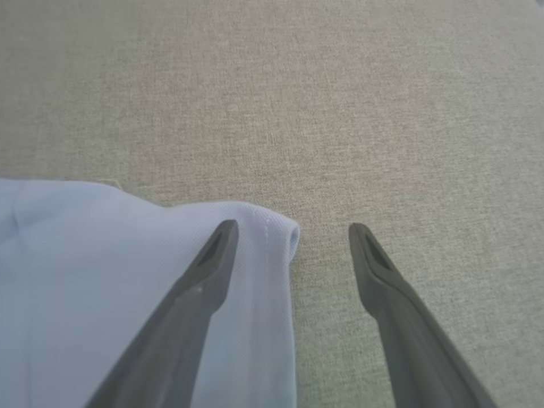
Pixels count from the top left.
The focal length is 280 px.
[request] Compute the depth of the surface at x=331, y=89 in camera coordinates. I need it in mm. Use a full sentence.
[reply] The distance from the camera to the surface at x=331, y=89 is 163 millimetres.
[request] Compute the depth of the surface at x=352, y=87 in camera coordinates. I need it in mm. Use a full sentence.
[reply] The distance from the camera to the surface at x=352, y=87 is 164 millimetres.
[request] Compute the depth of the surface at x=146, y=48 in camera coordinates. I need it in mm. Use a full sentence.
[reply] The distance from the camera to the surface at x=146, y=48 is 173 millimetres.
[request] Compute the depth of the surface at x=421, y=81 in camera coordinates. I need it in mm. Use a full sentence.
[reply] The distance from the camera to the surface at x=421, y=81 is 170 millimetres.
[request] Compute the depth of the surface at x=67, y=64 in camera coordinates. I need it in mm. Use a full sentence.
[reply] The distance from the camera to the surface at x=67, y=64 is 168 millimetres.
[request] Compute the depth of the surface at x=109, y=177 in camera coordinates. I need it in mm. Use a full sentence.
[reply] The distance from the camera to the surface at x=109, y=177 is 140 millimetres.
